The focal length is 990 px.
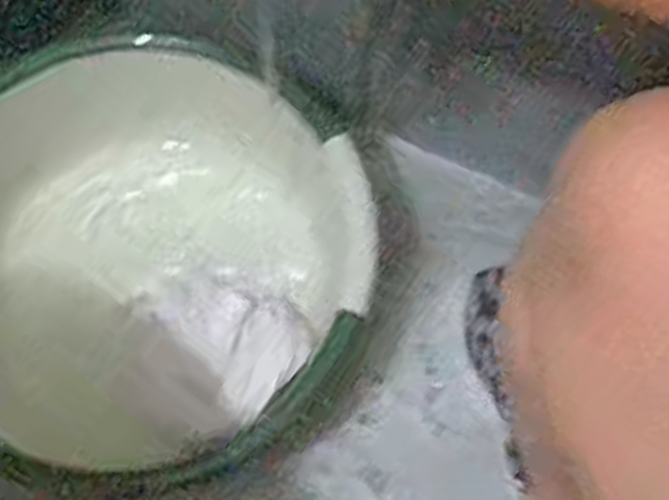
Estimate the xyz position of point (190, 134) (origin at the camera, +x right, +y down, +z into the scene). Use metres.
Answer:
(-0.129, -0.104, 0.889)

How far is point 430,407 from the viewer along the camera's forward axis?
804mm

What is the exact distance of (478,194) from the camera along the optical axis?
0.862m

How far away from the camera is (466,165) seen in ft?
2.855

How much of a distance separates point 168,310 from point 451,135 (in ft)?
0.936

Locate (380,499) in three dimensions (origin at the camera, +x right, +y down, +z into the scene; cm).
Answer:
(3.6, 19.7, 78.4)

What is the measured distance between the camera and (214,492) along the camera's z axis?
0.787 metres

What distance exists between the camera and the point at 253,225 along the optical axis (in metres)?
0.876

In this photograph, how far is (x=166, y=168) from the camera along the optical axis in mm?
901

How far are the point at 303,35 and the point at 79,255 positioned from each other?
0.274 m

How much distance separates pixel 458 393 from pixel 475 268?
10.6 cm

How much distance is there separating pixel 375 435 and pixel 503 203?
0.227 m

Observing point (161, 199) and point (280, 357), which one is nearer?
point (280, 357)

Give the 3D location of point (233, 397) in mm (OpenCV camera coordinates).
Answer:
(-77, 113, 756)

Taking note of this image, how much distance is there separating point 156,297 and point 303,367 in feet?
0.462

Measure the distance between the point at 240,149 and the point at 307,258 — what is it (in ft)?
0.388

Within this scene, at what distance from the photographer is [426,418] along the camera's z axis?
2.633ft

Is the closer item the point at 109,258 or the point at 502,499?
the point at 502,499

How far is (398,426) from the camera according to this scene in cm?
80.4

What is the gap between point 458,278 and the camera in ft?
2.727
